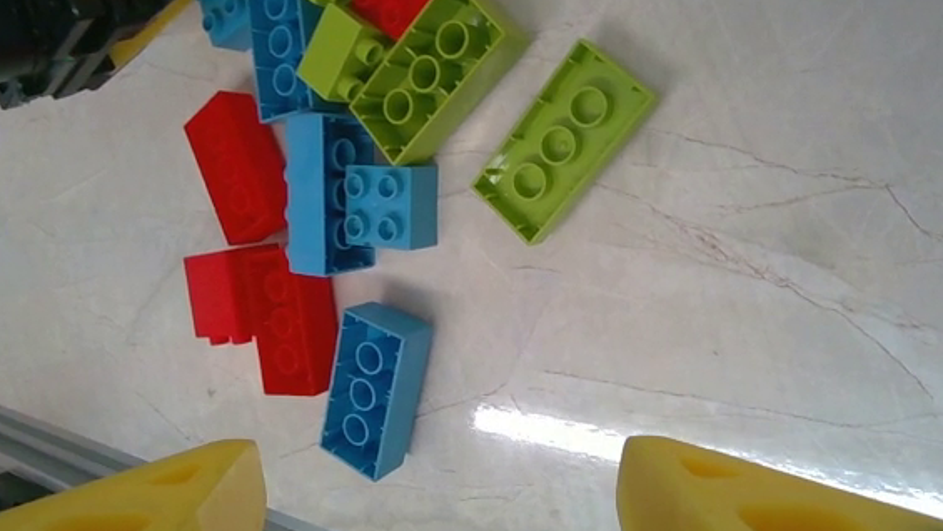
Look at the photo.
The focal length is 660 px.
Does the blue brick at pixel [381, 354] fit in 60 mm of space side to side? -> yes
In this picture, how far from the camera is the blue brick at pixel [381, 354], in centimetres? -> ~25.5 cm
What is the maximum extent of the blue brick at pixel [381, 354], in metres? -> ~0.068 m
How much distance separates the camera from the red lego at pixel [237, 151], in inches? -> ~11.6 in
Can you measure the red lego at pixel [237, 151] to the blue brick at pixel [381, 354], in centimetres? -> ~11.4 cm
